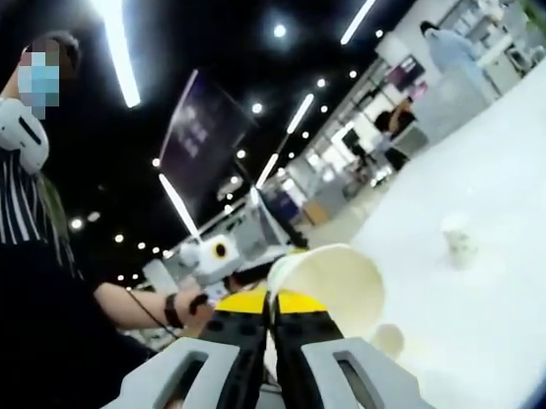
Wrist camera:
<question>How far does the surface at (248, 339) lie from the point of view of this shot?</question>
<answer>0.068 m</answer>
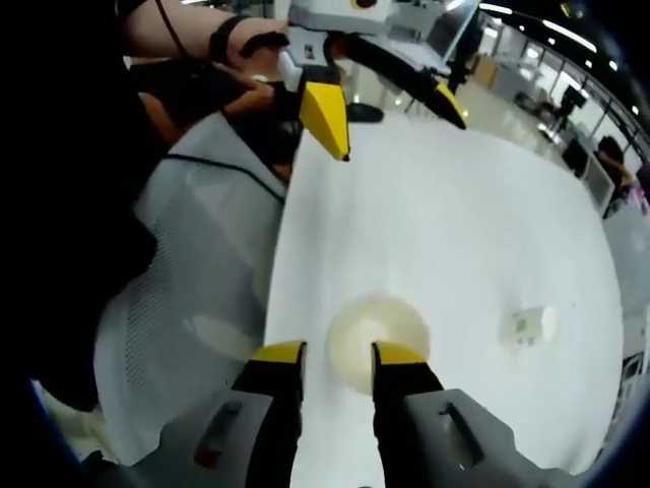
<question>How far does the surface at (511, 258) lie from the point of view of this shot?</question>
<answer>0.280 m</answer>
